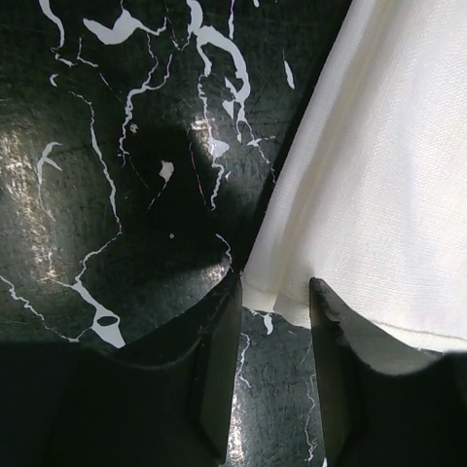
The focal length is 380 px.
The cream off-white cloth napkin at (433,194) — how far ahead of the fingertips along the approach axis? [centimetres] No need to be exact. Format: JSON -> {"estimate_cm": 6}
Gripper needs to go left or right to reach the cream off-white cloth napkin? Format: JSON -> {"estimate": "right"}
